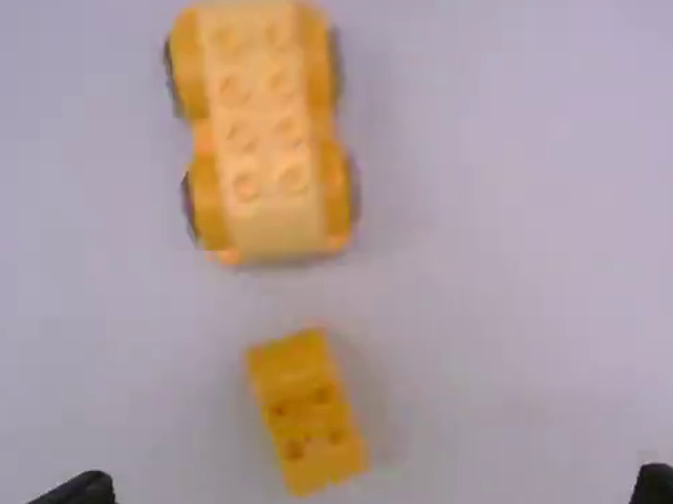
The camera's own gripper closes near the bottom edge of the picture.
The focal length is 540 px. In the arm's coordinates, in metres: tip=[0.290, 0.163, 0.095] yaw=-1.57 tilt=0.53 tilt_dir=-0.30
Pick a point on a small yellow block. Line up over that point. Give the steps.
Small yellow block: at (305, 412)
Spot straight below the gripper: (328, 409)
Error right in the picture ≈ -0.009 m
Error up in the picture ≈ -0.001 m
Picture right, in the arm's axes = (cos(yaw), sin(yaw)) = (cos(-1.57), sin(-1.57)) = (0.001, -1.000)
Picture up, in the arm's axes = (-sin(yaw), cos(yaw)) = (1.000, 0.001)
Move = error right × picture right + error up × picture up = -0.009 × (0.001, -1.000) + (-0.001) × (1.000, 0.001) = (-0.001, 0.009) m
New position = tip + move = (0.290, 0.163) + (-0.001, 0.009) = (0.289, 0.172) m
Length of the move = √((-0.001)² + 0.009²) = 0.009 m
Lined up already (within 0.02 m)? 0.009 < 0.02, so yes
